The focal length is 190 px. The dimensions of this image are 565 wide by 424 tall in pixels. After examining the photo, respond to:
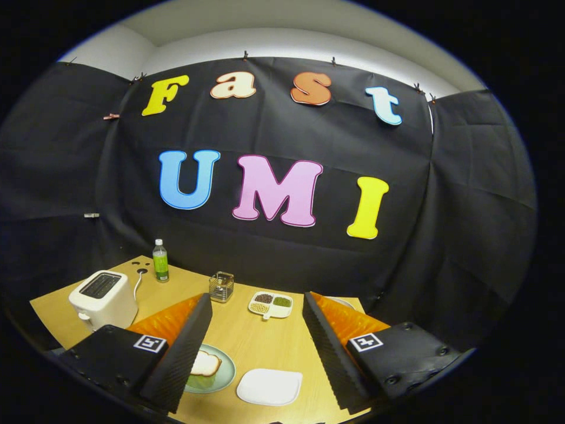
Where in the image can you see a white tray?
(269, 387)

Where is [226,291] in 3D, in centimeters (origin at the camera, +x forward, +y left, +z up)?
(61.9, 19.7, -32.8)

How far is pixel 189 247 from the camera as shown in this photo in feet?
2.697

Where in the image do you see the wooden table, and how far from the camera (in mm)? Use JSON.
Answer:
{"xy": [256, 341], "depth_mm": 431}

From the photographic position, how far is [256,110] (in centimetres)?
75.0

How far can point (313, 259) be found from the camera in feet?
2.669

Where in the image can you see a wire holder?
(221, 286)

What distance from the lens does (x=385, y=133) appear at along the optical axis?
74.9 cm

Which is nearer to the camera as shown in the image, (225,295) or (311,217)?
(225,295)

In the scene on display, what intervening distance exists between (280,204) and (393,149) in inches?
24.32

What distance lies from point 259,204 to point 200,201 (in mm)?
263

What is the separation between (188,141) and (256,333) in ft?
3.064

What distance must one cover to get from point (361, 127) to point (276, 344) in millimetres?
1004

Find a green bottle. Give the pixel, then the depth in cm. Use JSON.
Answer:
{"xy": [160, 261], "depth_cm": 64.0}

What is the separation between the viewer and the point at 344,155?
766 millimetres

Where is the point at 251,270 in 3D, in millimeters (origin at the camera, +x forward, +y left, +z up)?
(824, 138, -299)

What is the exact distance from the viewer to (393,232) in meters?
0.798

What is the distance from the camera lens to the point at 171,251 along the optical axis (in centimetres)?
82.9

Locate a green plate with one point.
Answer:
(226, 377)

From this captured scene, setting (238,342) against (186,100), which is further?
(186,100)

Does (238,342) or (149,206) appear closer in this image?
(238,342)

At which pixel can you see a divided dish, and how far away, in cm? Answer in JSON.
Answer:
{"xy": [271, 304], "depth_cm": 61.3}

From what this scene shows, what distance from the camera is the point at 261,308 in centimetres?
58.5
